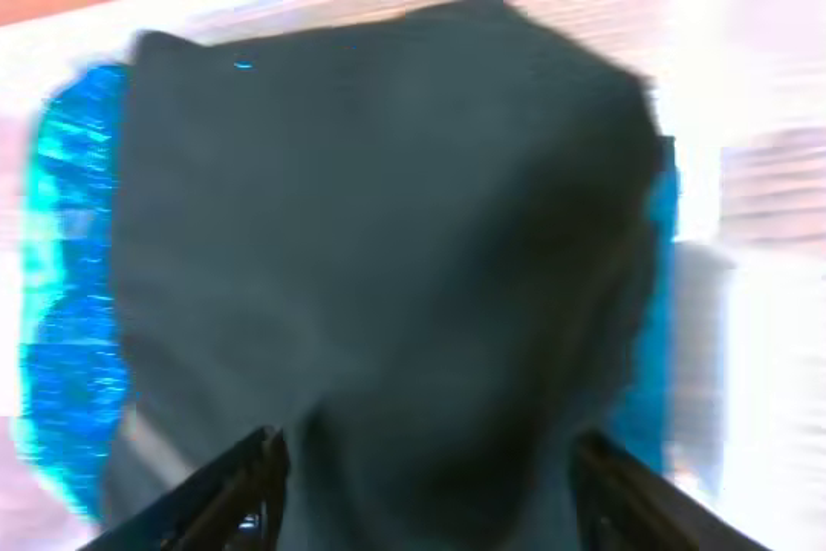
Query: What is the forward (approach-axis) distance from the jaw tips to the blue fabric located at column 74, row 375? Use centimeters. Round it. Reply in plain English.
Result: About 10 cm along the axis.
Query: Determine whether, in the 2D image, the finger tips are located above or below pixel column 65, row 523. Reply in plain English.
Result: In the 2D image, the finger tips are above pixel column 65, row 523.
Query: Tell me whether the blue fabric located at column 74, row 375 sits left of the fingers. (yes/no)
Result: yes
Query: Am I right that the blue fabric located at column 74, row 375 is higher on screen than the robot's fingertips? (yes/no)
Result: Yes.
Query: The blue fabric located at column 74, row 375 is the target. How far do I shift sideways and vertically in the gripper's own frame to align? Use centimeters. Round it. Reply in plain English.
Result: Move 15 cm left and 6 cm down.
